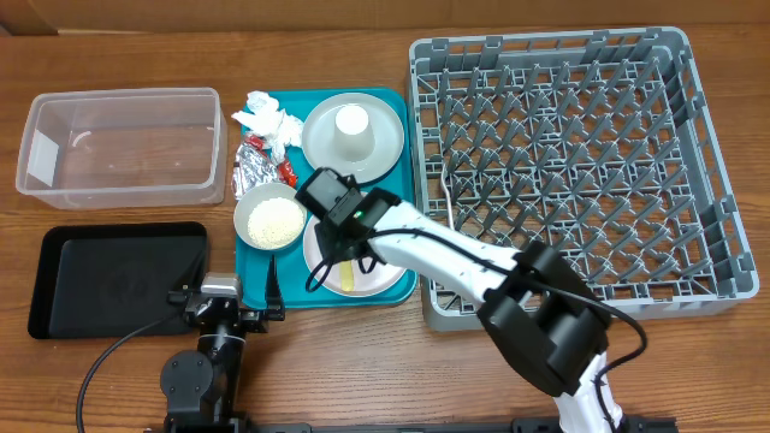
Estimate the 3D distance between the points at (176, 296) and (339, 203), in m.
0.24
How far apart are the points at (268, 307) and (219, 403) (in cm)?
13.0
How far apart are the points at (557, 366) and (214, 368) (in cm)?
35.9
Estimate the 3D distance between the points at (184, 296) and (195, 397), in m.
0.15
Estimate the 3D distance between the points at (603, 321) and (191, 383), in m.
0.42
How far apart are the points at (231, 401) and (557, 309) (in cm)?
40.2
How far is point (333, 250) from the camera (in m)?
0.80
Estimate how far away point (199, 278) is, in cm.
75.0
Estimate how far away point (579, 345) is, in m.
0.50
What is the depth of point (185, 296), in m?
0.69
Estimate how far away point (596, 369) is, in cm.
54.0
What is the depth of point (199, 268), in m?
0.75
